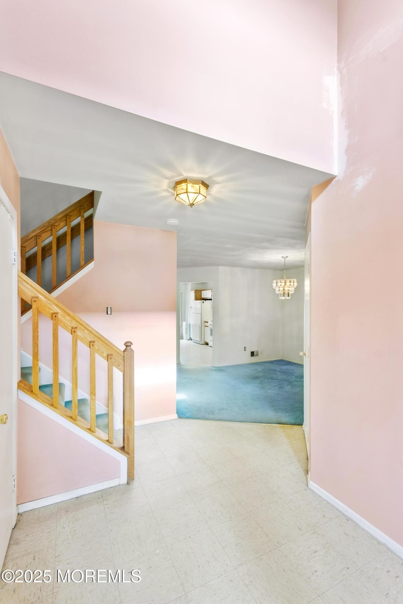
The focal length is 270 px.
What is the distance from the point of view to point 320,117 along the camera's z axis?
6.30 ft

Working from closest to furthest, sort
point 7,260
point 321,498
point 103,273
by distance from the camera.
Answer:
point 7,260, point 321,498, point 103,273

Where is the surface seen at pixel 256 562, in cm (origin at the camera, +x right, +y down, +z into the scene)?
(32, 152, 158)

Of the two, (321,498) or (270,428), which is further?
(270,428)

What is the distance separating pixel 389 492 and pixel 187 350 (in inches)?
292

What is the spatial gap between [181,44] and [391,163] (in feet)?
4.65

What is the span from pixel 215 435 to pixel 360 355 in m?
1.96

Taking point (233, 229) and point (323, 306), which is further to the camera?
point (233, 229)

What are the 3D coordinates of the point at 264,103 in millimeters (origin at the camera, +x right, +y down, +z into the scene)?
(391, -1239, 1688)

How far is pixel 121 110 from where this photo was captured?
1378mm

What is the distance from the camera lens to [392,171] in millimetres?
1674

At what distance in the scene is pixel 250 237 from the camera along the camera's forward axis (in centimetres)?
394

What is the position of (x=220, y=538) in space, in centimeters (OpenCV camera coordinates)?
(12, 152, 174)

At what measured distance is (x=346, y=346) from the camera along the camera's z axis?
1.99 metres

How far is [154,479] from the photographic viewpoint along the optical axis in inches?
92.7

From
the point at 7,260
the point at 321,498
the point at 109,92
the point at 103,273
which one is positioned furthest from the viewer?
the point at 103,273

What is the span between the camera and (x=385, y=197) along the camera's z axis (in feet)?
5.63

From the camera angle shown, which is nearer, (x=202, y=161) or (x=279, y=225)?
(x=202, y=161)

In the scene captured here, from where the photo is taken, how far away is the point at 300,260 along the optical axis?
237 inches

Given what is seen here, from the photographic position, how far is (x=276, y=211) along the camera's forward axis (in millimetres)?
2863

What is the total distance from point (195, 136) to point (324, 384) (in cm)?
201

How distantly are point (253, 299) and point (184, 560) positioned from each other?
611cm

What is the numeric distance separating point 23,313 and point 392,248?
3366mm
